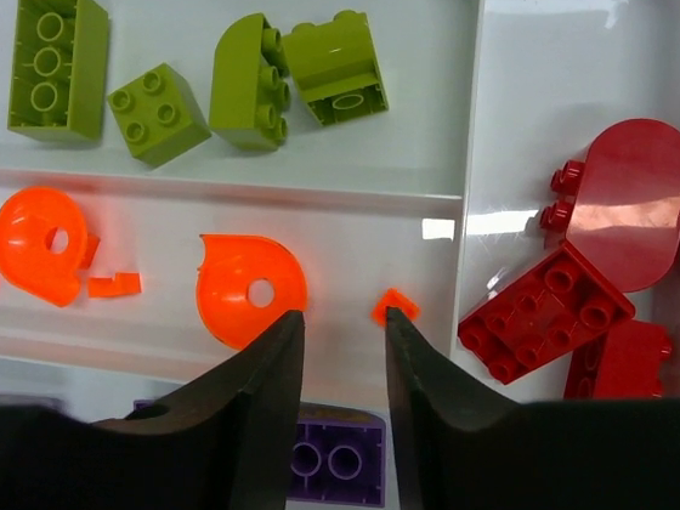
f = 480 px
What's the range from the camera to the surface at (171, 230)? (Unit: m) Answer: Maybe 0.226 m.
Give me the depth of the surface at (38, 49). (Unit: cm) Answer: 22.2 cm, roughly.
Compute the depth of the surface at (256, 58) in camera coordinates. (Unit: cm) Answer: Maybe 18.9 cm.
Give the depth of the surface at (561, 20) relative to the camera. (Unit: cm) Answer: Depth: 20.2 cm.
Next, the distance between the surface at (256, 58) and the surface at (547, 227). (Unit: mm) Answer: Around 132 mm.
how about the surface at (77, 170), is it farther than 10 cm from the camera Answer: yes
